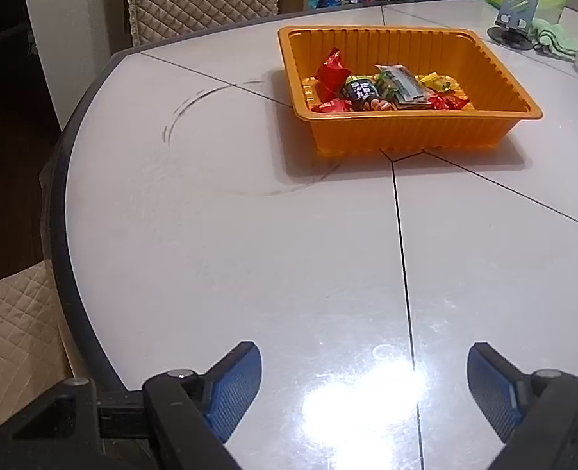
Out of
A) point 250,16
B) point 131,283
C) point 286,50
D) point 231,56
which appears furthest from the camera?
point 250,16

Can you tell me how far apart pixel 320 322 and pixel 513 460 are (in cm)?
32.4

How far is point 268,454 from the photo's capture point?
0.312 metres

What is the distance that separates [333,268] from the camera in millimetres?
416

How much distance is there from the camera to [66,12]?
1.286 metres

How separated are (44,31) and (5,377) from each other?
1.119 metres

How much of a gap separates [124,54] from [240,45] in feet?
0.603

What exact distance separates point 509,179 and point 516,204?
39mm

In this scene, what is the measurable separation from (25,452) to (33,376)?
739 millimetres

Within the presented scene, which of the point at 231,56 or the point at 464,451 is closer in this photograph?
the point at 464,451

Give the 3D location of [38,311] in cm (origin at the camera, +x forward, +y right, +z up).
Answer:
(75.3, -44.7, -13.2)

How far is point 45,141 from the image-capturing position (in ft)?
5.732

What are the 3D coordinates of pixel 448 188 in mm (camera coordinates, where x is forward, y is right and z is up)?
(483, 168, 49)

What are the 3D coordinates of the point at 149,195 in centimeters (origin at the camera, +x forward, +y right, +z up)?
(47.7, -14.4, 4.0)

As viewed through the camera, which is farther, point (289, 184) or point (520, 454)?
point (289, 184)

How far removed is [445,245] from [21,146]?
184.8 centimetres

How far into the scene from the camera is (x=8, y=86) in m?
2.050

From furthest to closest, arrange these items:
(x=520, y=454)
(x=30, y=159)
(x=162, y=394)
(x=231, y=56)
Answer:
1. (x=30, y=159)
2. (x=231, y=56)
3. (x=162, y=394)
4. (x=520, y=454)

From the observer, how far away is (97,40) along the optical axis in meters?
1.408

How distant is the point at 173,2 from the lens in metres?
1.181

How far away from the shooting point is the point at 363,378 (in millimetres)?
349

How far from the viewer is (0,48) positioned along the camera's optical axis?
233.0 cm

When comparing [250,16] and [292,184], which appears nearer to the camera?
[292,184]
